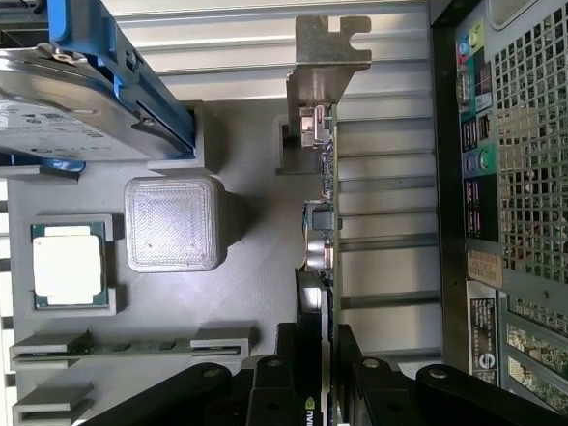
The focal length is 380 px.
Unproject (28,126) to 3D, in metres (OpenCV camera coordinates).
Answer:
(-0.107, -0.036, 0.160)

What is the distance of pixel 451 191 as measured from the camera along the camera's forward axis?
236mm

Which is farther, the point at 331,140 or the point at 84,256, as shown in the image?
the point at 84,256

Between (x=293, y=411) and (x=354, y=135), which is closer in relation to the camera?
(x=293, y=411)

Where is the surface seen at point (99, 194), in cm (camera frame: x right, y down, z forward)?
(-12.0, -1.2, 24.9)

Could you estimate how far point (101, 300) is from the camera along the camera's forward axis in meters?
0.239

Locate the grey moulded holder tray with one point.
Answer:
[253, 301]

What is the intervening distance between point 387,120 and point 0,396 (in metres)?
0.323

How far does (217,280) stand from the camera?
9.89 inches

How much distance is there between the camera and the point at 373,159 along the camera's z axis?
0.842 ft

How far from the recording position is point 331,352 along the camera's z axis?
0.142 metres

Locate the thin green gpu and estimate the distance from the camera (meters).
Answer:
(320,229), 0.156 meters

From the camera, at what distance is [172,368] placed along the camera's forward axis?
0.250m

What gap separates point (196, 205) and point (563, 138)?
14.5 centimetres

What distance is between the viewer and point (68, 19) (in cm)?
9.2

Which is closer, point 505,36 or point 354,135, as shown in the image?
point 505,36

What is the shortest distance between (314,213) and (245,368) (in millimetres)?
67

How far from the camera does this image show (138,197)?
0.114m

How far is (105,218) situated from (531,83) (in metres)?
0.242
